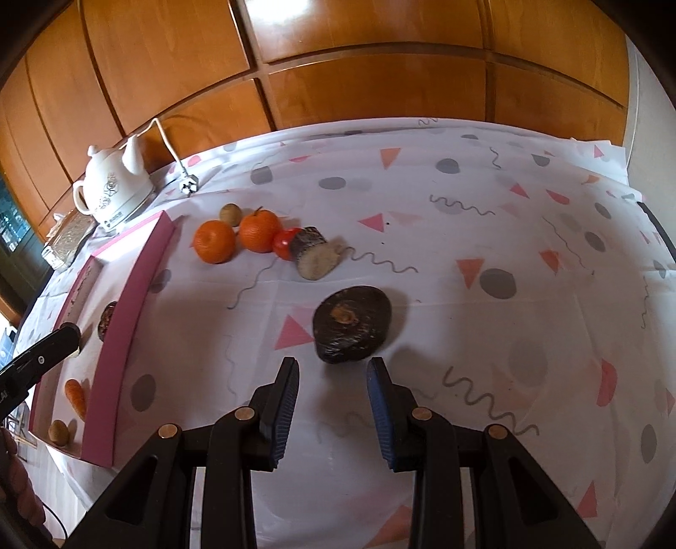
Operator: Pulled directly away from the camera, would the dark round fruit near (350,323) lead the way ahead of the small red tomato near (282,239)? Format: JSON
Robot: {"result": "no"}
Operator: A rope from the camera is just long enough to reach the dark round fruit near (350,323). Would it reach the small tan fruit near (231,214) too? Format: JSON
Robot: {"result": "no"}
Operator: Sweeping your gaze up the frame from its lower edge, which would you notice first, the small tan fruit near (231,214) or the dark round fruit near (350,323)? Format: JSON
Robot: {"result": "the dark round fruit"}
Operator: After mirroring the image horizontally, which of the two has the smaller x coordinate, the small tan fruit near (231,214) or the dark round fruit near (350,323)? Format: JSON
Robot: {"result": "the dark round fruit"}
